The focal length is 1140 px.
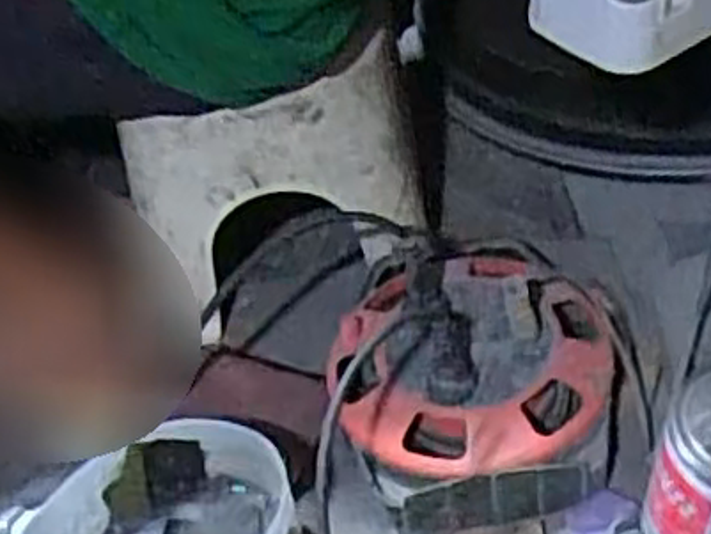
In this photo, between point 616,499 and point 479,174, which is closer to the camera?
point 616,499

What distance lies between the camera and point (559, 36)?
66.2 centimetres

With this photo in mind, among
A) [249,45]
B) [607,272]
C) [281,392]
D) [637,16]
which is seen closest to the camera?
[637,16]

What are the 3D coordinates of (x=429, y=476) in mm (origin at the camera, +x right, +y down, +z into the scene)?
(49, 137, 741)

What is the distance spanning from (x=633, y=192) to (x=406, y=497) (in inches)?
15.55

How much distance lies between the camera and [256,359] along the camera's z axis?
2.901 ft

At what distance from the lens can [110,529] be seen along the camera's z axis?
2.583 feet

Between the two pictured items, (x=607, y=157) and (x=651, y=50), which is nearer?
(x=651, y=50)

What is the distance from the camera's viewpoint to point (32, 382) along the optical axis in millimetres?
1161

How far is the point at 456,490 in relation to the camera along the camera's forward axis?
741mm

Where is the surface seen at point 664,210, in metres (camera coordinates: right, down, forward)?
(0.271, -0.050, 0.980)

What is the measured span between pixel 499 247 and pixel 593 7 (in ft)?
0.979

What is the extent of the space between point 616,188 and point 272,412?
1.258 ft

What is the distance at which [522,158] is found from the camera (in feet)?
3.412

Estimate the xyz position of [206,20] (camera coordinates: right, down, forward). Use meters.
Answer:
(-0.089, -0.149, 0.709)

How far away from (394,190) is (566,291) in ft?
0.513

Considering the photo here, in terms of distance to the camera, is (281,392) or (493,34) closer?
(281,392)

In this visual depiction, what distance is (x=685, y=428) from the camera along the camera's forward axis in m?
0.687

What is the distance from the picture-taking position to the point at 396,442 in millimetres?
754

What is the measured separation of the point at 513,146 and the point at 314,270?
23.5cm

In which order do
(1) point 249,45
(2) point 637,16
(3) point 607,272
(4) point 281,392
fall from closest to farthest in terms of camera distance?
(2) point 637,16, (1) point 249,45, (4) point 281,392, (3) point 607,272

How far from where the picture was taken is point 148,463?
78.4cm

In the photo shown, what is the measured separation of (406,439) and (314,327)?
195mm
